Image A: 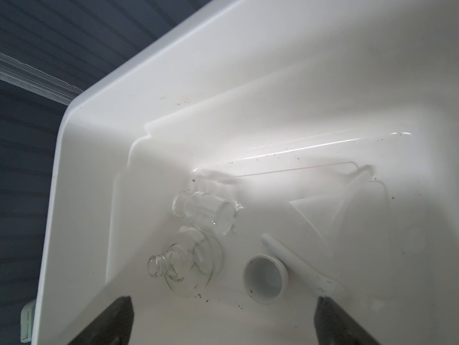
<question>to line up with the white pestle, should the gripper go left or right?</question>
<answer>right</answer>
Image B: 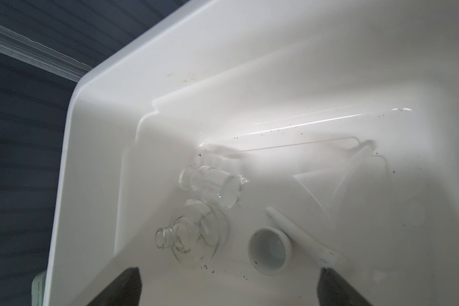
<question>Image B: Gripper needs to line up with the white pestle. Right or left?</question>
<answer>right</answer>
